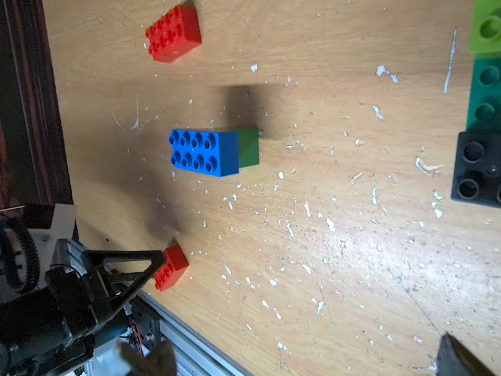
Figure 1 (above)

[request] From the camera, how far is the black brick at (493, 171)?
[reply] 11.5 centimeters
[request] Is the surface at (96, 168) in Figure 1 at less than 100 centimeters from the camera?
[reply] yes
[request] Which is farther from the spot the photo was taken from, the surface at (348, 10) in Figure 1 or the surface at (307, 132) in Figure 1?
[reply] the surface at (307, 132) in Figure 1
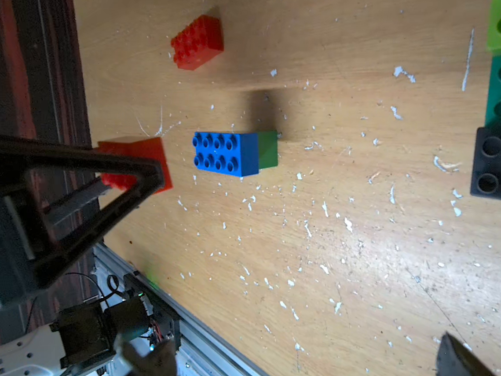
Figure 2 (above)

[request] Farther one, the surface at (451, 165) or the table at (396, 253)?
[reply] the table at (396, 253)
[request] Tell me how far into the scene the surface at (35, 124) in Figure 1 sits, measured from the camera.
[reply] 69.7 centimeters
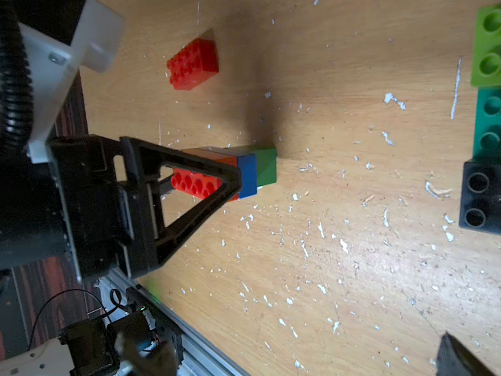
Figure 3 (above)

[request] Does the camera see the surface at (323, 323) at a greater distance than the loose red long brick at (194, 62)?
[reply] no
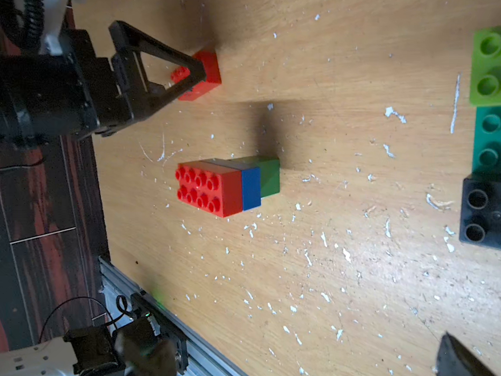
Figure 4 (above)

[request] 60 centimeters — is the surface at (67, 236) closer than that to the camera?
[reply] no
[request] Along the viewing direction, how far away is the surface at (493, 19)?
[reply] 13.7 centimeters
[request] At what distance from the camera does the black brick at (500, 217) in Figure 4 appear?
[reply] 11.9 centimeters
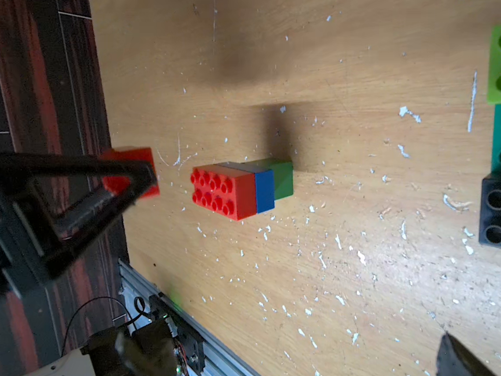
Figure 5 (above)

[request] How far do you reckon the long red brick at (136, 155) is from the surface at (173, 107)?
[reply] 23.8 centimeters
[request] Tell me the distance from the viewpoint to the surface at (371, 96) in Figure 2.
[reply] 19.7 centimeters
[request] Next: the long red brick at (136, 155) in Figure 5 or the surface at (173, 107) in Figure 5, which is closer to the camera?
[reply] the long red brick at (136, 155) in Figure 5
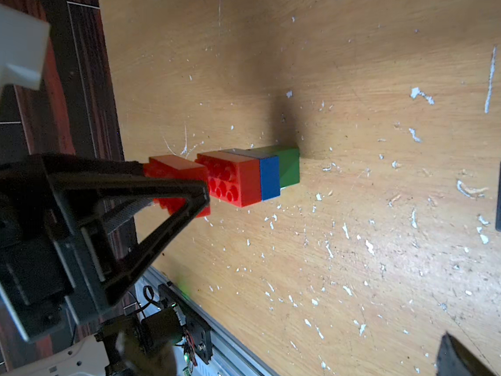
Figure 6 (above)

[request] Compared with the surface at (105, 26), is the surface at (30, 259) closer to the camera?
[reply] yes
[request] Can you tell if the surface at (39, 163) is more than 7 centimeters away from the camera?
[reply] yes
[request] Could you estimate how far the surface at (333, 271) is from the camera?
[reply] 25.9 centimeters
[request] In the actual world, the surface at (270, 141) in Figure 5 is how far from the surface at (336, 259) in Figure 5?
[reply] 12.2 centimeters
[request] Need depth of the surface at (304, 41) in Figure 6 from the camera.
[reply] 23.8 centimeters
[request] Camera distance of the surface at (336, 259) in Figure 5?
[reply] 25.2 centimeters
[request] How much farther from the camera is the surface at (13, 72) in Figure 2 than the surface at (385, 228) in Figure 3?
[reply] 46.0 centimeters
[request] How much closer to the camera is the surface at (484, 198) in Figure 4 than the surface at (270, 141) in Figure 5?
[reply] 16.9 centimeters
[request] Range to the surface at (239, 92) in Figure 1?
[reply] 27.7 centimeters
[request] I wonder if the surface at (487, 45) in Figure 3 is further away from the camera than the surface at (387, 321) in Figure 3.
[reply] no
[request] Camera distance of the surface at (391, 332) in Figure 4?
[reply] 21.4 centimeters
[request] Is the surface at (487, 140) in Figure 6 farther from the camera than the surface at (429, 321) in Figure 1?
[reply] no
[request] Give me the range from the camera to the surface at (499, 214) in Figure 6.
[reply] 11.6 centimeters
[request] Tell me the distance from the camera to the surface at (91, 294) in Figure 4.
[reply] 83.1 centimeters
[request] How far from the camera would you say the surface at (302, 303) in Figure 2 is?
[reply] 28.4 centimeters
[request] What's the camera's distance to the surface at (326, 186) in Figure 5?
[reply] 24.7 centimeters
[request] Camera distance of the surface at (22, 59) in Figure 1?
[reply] 66.5 centimeters
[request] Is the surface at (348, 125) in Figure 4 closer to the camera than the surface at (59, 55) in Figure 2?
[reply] yes
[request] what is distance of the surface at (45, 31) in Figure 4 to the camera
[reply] 24.9 centimeters
